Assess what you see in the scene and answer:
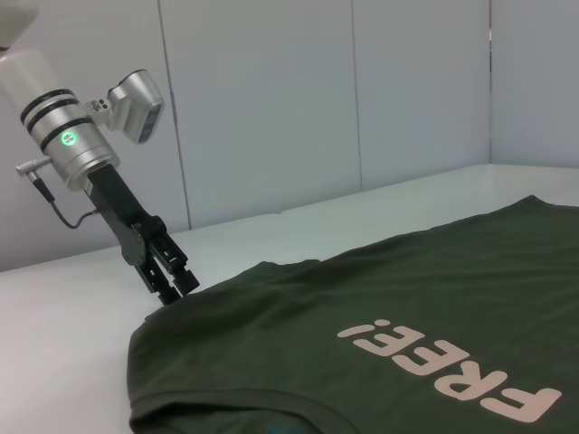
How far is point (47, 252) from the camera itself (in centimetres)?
83.6

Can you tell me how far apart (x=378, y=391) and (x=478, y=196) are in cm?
67.8

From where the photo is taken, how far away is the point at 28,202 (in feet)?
2.673

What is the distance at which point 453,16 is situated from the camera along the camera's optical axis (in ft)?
4.005

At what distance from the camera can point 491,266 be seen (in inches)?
23.78

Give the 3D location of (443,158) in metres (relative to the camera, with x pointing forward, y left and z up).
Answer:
(1.271, -0.344, 0.141)

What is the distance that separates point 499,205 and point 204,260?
1.603ft

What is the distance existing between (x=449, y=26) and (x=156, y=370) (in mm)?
1056

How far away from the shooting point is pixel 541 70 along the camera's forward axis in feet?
3.917

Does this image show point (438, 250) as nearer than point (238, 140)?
Yes

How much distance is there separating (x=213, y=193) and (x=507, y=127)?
29.01 inches

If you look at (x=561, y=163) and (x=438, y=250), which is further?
(x=561, y=163)

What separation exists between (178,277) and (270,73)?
58.0 centimetres

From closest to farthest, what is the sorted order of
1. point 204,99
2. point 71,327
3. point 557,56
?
point 71,327
point 204,99
point 557,56

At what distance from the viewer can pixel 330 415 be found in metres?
0.352

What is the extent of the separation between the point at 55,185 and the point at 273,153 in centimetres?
38.1

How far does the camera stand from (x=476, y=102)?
1.298m

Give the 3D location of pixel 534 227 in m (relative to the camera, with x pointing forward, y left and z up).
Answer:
(0.739, -0.320, -0.011)

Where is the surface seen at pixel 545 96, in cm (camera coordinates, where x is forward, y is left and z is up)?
(119.6, -54.0, 26.6)

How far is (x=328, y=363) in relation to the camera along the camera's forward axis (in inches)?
16.46

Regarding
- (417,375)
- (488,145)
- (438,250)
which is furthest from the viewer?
(488,145)

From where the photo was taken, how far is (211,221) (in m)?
0.973
